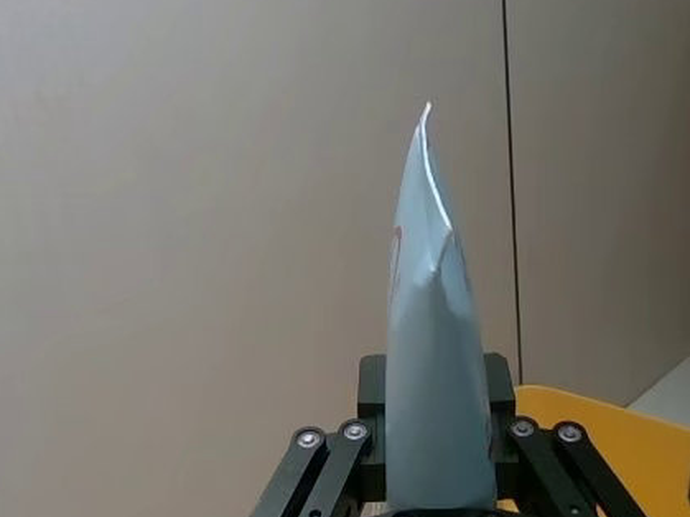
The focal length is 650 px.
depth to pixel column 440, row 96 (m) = 0.473
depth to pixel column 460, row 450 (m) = 0.143
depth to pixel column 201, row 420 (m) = 0.391
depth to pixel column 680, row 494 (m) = 0.484
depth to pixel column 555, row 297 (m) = 0.611
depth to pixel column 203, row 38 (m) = 0.356
